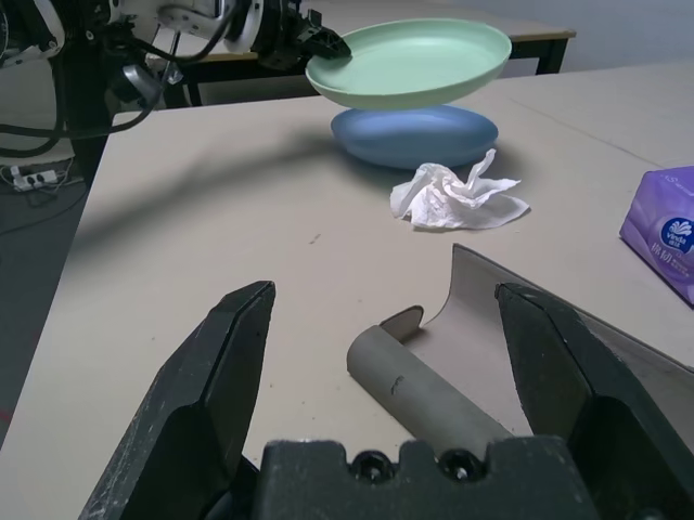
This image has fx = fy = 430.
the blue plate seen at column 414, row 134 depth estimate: 52.8 cm
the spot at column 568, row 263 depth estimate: 32.2 cm
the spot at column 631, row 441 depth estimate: 7.1 cm
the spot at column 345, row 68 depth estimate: 44.9 cm
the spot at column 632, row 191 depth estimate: 42.2 cm
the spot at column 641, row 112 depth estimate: 64.0 cm
